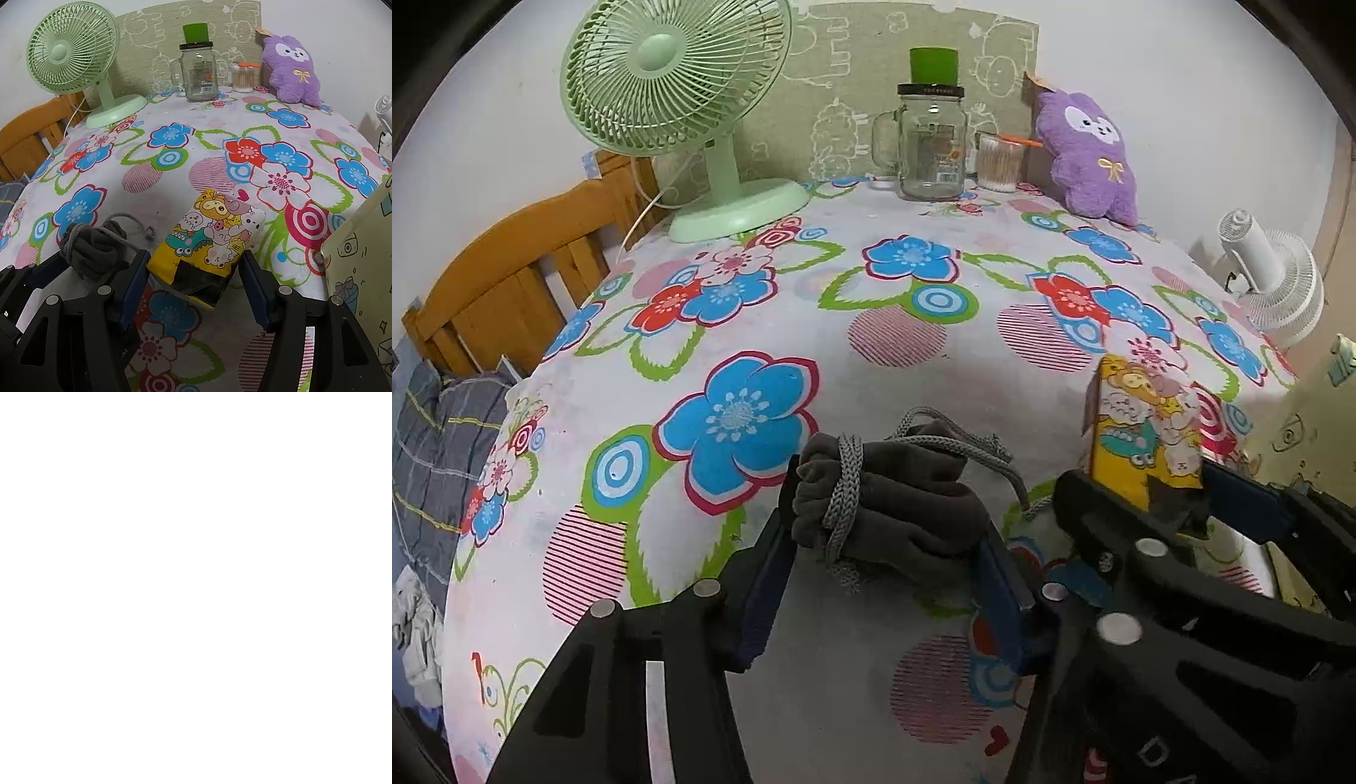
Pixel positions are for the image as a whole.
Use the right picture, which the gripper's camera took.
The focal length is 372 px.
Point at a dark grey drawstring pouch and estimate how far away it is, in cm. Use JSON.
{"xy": [893, 501], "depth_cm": 9.9}
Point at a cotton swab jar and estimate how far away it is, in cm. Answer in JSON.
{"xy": [998, 160], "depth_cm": 36.7}
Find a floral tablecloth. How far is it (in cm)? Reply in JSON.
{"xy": [905, 314], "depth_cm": 21.0}
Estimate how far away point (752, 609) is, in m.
0.070
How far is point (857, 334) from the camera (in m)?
0.200
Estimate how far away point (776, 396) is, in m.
0.172
